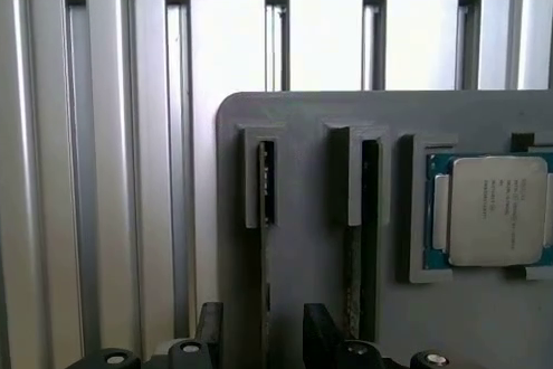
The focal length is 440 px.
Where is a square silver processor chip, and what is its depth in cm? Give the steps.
Location: (493, 207)
Endpoints: (496, 267), (500, 155)
Size in pixels = √((500 − 496)² + (267 − 155)²) = 112 px
Actual size ≈ 4.3 cm
Depth = focal length × actual size / size in pixels = 440 × 4.3 / 112 = 16.9 cm
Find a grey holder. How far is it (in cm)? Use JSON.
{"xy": [310, 185], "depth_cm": 17.7}
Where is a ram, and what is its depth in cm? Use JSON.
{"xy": [265, 263], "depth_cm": 16.0}
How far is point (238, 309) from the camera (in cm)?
18.5
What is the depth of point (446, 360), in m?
0.104
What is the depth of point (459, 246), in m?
0.168
